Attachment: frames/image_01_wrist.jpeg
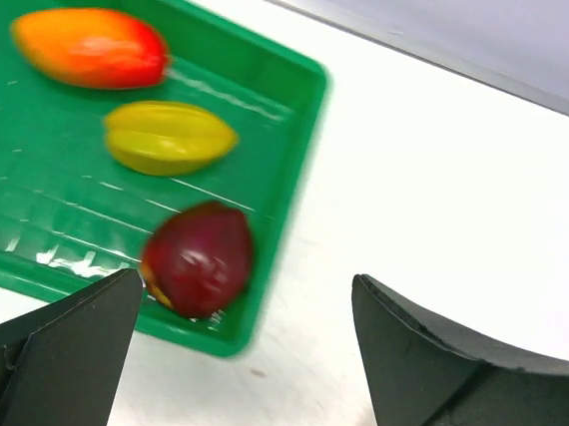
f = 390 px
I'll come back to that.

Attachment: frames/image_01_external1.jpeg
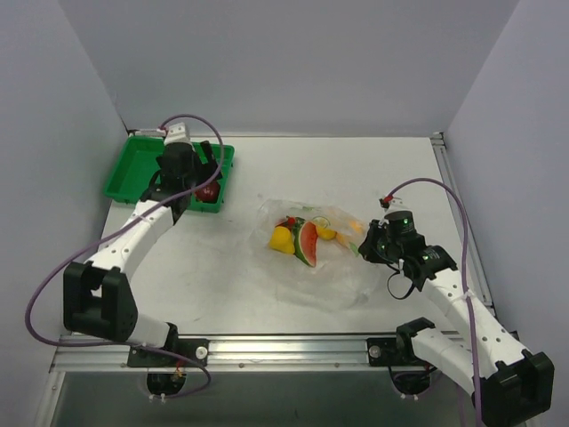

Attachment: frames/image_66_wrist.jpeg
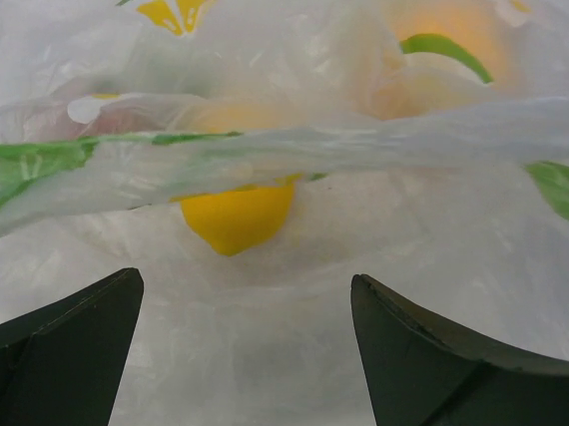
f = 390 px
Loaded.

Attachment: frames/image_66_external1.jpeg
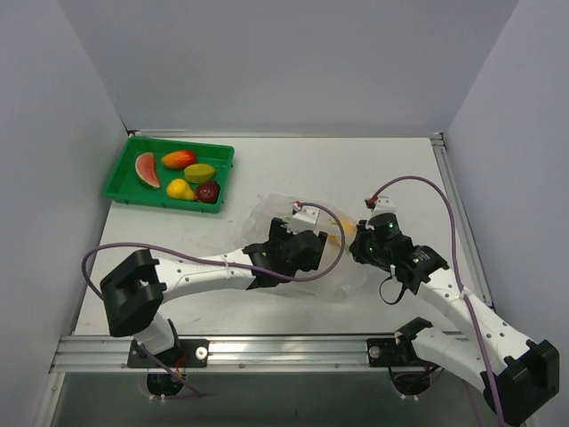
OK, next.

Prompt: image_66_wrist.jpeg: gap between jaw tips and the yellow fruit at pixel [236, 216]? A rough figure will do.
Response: 8 cm

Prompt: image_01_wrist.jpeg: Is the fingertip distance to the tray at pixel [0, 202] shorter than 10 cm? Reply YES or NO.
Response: NO

